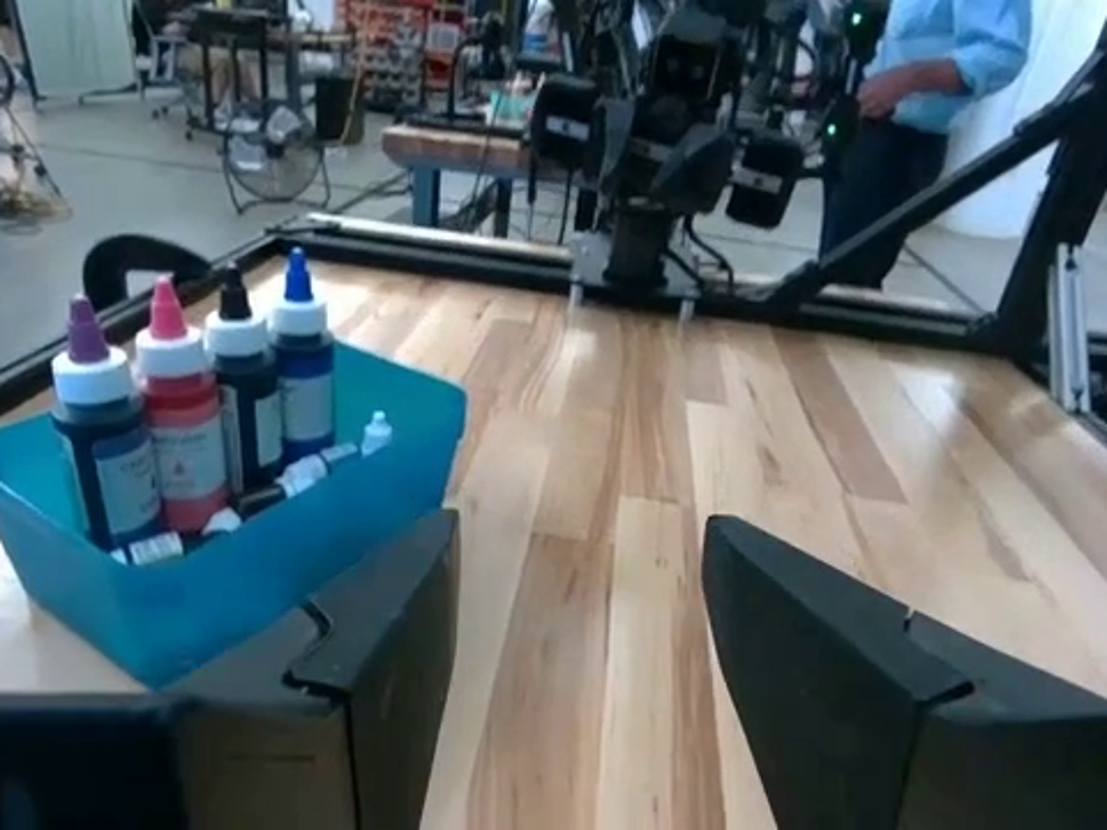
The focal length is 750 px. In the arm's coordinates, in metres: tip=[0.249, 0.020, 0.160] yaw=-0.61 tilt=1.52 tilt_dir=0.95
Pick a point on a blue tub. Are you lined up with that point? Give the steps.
Blue tub: pixel (162, 614)
Going straight down, the gripper lands: below the picture
Gap right in the picture ≈ -0.125 m
Gap up in the picture ≈ 0.113 m
Picture right, in the arm's axes = (cos(yaw), sin(yaw)) = (cos(-0.61), sin(-0.61)) = (0.820, -0.573)
Picture up, in the arm's axes = (-sin(yaw), cos(yaw)) = (0.573, 0.820)
Move = gap right × picture right + gap up × picture up = -0.125 × (0.820, -0.573) + 0.113 × (0.573, 0.820) = (-0.038, 0.164) m
Target = tip + move = (0.249, 0.020) + (-0.038, 0.164) = (0.211, 0.184) m
Distance to move = √((-0.038)² + 0.164²) = 0.168 m
Lined up (within 0.02 m)? 0.168 ≥ 0.02, so no
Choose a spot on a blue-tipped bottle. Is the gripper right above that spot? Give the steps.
Blue-tipped bottle: pixel (300, 335)
Going straight down, the gripper lands: below the picture
Gap right in the picture ≈ -0.122 m
Gap up in the picture ≈ 0.274 m
Picture right, in the arm's axes = (cos(yaw), sin(yaw)) = (cos(-0.61), sin(-0.61)) = (0.820, -0.573)
Picture up, in the arm's axes = (-sin(yaw), cos(yaw)) = (0.573, 0.820)
Move = gap right × picture right + gap up × picture up = -0.122 × (0.820, -0.573) + 0.274 × (0.573, 0.820) = (0.057, 0.295) m
Target = tip + move = (0.249, 0.020) + (0.057, 0.295) = (0.306, 0.315) m
Distance to move = √(0.057² + 0.295²) = 0.300 m
Lined up (within 0.02 m)? 0.300 ≥ 0.02, so no
